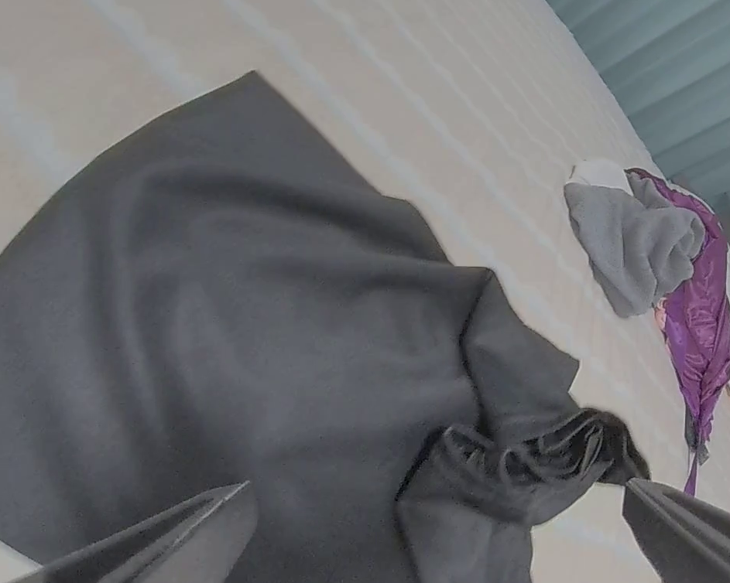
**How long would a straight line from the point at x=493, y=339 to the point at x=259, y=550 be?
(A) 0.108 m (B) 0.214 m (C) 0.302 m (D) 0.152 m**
D

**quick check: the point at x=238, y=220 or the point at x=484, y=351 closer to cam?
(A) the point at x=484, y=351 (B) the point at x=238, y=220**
B

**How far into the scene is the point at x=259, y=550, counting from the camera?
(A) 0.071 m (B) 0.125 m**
B

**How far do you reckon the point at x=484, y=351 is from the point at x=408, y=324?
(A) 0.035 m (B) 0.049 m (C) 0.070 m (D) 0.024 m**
B

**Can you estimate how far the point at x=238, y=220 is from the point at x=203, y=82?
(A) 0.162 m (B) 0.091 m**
B

